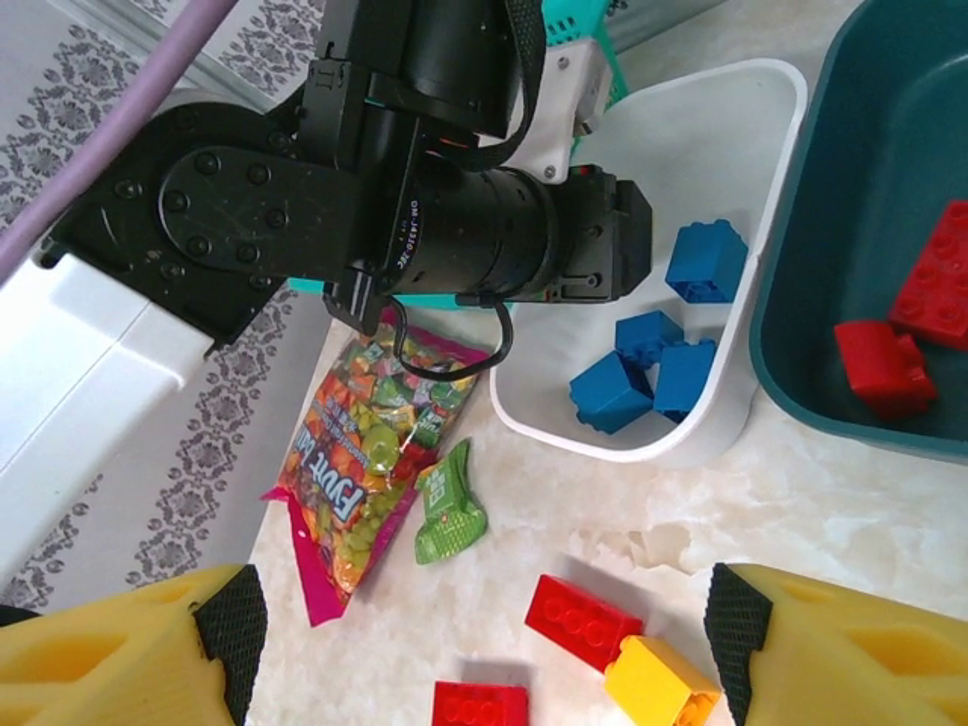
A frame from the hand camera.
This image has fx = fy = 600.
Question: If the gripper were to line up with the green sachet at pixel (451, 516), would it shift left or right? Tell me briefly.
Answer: Left, that's it.

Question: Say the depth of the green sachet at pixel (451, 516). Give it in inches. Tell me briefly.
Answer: Somewhere near 17.9 in.

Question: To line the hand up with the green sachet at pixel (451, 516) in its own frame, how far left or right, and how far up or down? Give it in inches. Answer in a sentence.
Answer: Move the gripper 1.0 in to the left and 8.9 in down.

